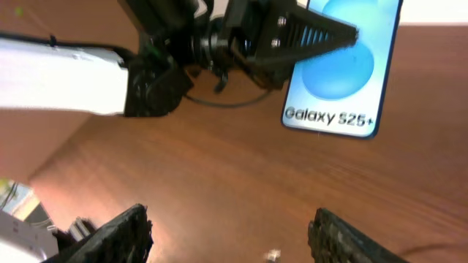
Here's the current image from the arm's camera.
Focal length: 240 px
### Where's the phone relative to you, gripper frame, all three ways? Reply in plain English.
0.082 m to the right, 0.013 m up and 0.113 m forward in the gripper frame.

